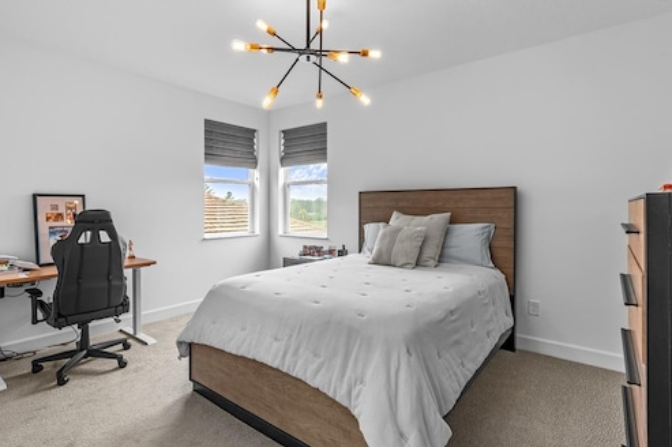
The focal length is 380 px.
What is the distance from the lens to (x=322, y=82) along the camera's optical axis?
4007 millimetres

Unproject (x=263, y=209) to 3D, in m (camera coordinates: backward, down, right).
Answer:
(-5.15, -0.20, -1.00)

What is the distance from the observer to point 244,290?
226 cm

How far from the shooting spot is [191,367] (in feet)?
8.15

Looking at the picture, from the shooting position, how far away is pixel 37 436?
198 cm

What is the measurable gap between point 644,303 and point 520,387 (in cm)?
176

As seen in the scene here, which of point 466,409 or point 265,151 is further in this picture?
point 265,151

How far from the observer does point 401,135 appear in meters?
3.99

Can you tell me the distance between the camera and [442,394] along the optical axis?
171 centimetres

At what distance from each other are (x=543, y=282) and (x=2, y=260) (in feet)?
13.9

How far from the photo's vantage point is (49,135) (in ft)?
10.2

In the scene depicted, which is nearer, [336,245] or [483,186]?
[483,186]

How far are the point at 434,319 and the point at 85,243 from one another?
2372 mm

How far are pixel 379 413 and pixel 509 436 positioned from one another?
1.00 meters

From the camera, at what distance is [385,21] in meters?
2.69

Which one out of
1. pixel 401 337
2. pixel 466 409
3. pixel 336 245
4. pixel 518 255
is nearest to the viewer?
pixel 401 337

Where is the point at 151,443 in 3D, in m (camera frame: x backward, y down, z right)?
(-1.96, 1.14, -0.95)

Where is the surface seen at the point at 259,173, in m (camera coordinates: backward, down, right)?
(-5.08, -0.68, -1.05)

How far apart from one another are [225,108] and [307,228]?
71.9 inches

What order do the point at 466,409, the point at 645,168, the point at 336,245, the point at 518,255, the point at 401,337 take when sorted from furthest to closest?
the point at 336,245, the point at 518,255, the point at 645,168, the point at 466,409, the point at 401,337

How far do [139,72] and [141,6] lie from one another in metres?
1.38

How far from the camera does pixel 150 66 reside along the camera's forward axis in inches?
136
